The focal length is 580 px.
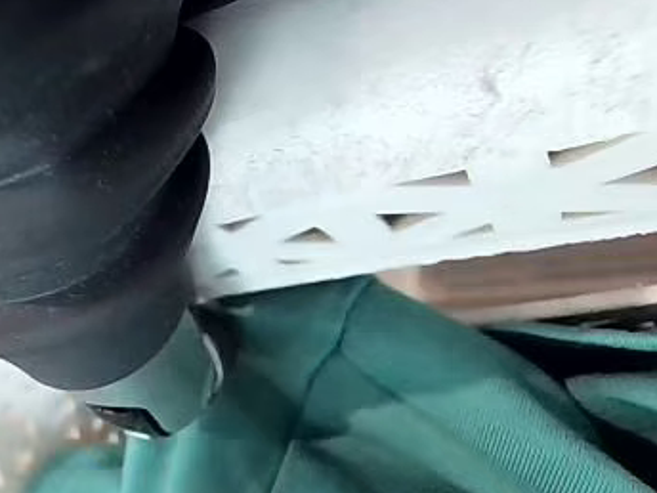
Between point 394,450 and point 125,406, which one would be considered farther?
point 394,450

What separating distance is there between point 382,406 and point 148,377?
0.179 feet

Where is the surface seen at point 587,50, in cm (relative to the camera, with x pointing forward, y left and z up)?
(6.6, -2.7, 2.1)

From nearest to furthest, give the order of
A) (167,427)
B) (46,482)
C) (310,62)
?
(310,62)
(167,427)
(46,482)

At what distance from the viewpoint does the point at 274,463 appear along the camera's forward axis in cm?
11.4

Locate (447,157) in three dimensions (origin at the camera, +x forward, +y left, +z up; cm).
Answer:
(6.8, -1.3, 1.0)

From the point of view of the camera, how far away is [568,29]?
0.065 meters

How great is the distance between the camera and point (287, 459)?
0.113 m

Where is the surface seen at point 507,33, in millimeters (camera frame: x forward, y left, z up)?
(65, -19, 23)

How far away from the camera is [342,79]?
2.52 inches

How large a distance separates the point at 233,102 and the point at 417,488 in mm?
81

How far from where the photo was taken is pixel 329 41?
0.064 m

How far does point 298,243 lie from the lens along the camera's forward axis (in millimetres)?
83

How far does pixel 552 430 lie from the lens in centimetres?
10.5

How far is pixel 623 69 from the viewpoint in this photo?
0.222 ft

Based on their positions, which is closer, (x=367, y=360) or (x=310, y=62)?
(x=310, y=62)

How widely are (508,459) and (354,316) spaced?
0.116 ft

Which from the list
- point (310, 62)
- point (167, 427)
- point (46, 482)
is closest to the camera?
point (310, 62)

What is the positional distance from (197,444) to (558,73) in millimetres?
89

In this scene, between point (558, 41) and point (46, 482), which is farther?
point (46, 482)

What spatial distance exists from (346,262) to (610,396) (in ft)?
0.203

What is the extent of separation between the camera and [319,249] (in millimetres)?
84
